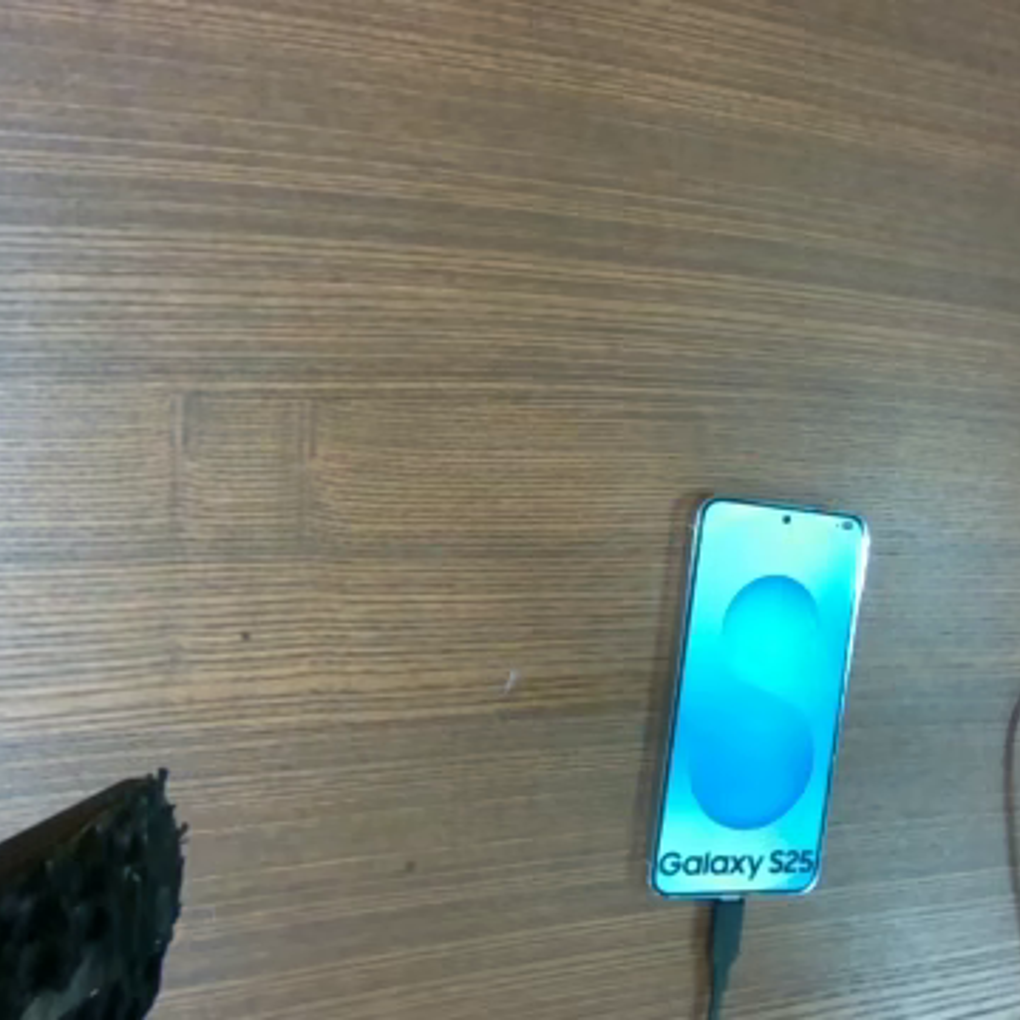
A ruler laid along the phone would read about 5.6 inches.
